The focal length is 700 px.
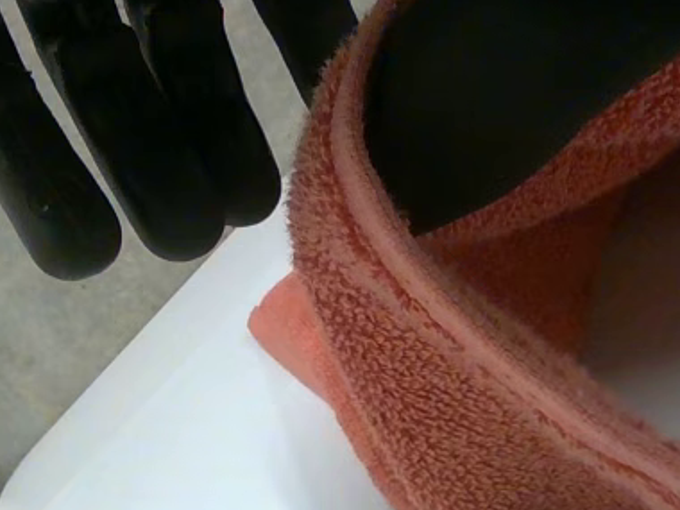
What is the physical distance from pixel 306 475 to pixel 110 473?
215 mm

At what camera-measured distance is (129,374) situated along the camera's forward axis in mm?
564

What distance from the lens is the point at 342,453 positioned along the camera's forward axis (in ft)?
0.908

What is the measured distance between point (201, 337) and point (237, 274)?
0.066 m

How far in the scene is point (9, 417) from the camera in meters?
0.623

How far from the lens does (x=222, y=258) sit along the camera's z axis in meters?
0.617

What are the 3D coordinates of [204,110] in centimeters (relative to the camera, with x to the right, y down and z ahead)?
(-2.6, -2.8, 13.5)

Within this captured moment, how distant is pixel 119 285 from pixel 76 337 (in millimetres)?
63

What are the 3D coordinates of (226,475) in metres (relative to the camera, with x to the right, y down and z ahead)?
(-0.054, 0.105, 0.330)

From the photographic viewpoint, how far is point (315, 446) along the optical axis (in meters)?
0.294

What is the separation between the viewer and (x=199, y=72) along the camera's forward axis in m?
0.135

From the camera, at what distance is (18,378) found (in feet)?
2.032

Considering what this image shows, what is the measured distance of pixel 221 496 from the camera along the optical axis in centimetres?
31.8

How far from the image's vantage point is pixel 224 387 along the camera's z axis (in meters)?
0.403

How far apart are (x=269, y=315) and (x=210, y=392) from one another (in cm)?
5.9

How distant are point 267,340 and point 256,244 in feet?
0.611

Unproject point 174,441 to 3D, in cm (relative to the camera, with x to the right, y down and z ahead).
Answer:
(-9.7, 10.9, 40.2)
